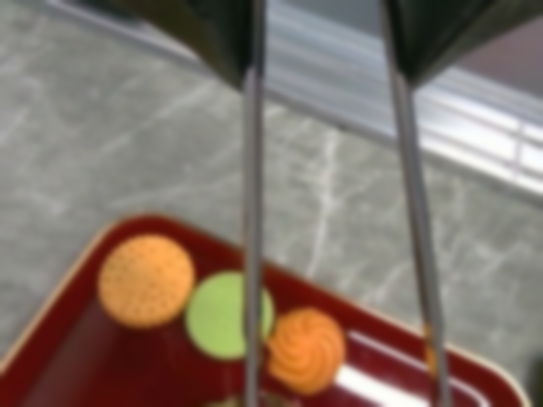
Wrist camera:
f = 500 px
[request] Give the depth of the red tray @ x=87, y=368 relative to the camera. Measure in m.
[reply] 0.240
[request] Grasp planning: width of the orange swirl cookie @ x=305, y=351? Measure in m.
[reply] 0.038
